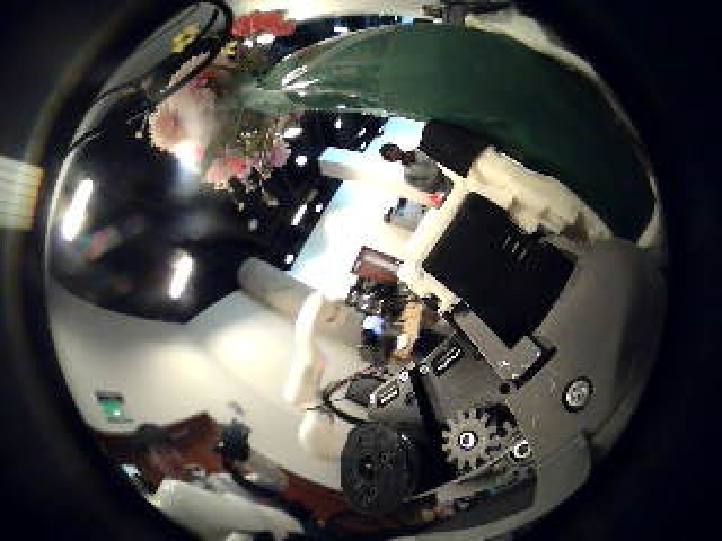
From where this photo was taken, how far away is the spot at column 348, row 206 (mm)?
roughly 4626mm
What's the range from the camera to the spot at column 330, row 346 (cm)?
roughly 252.0cm
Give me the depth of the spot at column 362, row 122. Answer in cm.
roughly 448.7cm
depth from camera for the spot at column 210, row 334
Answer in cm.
roughly 170.8cm
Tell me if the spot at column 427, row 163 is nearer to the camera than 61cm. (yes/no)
no
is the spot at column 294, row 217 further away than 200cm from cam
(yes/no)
yes
